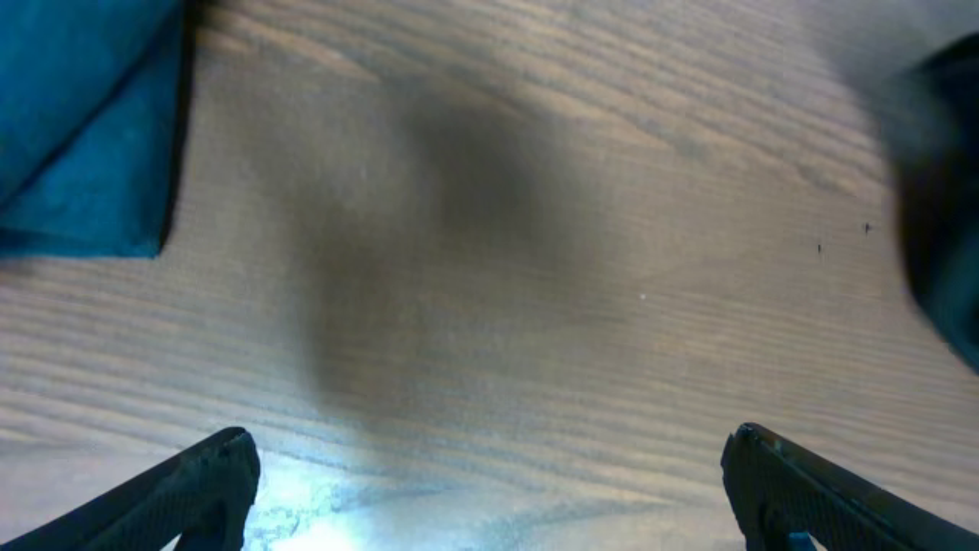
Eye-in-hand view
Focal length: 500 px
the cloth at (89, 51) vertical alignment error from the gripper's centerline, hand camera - 67 mm up.
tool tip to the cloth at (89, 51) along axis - 108 mm.
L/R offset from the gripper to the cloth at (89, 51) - 133 mm to the left.
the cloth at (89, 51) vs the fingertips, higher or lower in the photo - Higher.
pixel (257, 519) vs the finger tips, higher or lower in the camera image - Lower.
